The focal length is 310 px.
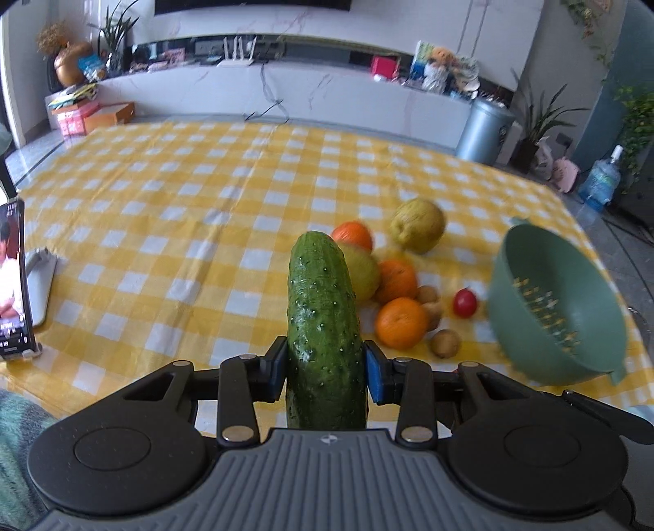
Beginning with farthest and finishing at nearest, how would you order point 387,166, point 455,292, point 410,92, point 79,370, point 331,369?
point 410,92 → point 387,166 → point 455,292 → point 79,370 → point 331,369

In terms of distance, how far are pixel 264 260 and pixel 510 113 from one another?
1.683 m

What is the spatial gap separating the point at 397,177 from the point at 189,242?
332 mm

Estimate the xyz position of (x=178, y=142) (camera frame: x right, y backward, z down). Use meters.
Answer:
(-0.272, -0.470, -0.237)

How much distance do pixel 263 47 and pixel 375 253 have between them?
1.776m

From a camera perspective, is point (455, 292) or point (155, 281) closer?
point (155, 281)

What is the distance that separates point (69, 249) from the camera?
10.92 inches

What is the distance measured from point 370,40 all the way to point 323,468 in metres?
1.972

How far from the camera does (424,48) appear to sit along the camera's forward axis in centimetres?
139.0

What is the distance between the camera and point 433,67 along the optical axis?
4.635 feet

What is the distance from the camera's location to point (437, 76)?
143.8 centimetres

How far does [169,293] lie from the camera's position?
26.6 cm

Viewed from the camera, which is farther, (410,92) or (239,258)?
(410,92)

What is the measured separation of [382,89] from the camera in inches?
56.64

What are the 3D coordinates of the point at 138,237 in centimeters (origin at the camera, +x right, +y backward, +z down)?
(-22.4, -30.8, -4.2)

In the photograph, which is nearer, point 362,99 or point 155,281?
point 155,281

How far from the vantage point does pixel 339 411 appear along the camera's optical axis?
0.356ft

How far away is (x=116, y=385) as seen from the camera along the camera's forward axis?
19.7 centimetres

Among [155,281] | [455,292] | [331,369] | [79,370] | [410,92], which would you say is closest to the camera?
[331,369]

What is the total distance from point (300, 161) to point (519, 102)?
200.8cm

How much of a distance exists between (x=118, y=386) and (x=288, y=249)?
22.1cm

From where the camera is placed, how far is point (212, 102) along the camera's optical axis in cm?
149.0

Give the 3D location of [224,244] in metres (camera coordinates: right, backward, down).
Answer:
(-0.113, -0.318, -0.030)
